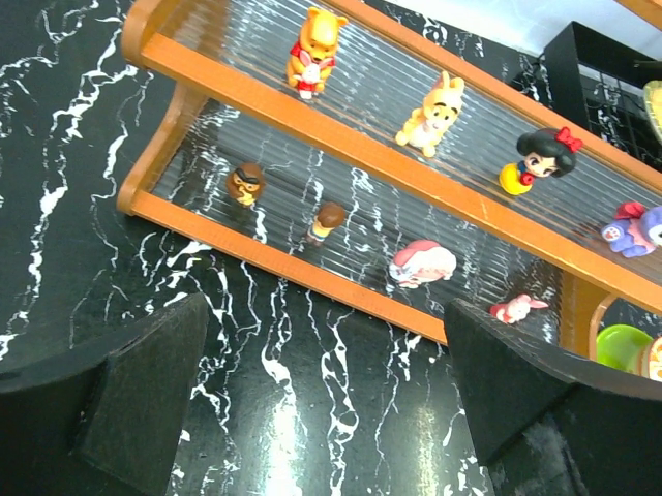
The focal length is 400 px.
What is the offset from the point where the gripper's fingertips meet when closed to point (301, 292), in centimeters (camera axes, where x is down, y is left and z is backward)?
(2.0, 2.7, -23.2)

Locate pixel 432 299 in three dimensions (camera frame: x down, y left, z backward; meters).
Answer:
(0.050, -0.106, -0.426)

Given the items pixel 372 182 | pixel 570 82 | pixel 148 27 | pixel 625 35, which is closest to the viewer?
pixel 148 27

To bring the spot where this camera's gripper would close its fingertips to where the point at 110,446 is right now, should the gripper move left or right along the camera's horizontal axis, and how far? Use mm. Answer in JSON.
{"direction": "left", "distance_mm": 43}

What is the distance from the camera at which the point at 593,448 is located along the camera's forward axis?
0.066 m

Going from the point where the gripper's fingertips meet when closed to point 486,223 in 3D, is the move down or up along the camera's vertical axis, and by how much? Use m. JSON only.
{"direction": "up", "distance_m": 0.039}

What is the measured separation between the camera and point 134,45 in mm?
227

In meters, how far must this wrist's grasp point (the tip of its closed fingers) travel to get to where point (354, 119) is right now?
0.170

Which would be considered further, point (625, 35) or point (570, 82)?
point (625, 35)

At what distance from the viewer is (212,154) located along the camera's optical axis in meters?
0.399

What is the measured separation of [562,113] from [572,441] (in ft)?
1.995

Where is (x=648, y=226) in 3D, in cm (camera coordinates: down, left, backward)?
(-1.8, -22.6, -28.5)

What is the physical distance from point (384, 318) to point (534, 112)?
0.727ft

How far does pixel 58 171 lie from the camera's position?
13.62 inches

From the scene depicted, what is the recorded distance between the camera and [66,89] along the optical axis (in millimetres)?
373

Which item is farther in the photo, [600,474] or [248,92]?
[248,92]

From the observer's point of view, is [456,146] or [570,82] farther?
[570,82]

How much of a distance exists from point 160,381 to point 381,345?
0.303 m

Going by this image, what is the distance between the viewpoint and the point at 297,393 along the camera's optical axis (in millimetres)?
348

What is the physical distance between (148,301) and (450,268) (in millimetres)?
261

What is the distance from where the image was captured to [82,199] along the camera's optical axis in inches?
13.55

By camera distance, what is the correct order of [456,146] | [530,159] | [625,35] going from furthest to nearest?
[625,35] > [456,146] > [530,159]

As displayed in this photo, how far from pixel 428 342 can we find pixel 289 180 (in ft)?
0.718

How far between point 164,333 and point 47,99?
1.219 ft

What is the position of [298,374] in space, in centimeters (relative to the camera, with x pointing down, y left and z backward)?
(10.8, 3.0, -35.4)

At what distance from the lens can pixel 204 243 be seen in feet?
1.146

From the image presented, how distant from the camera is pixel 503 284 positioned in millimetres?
464
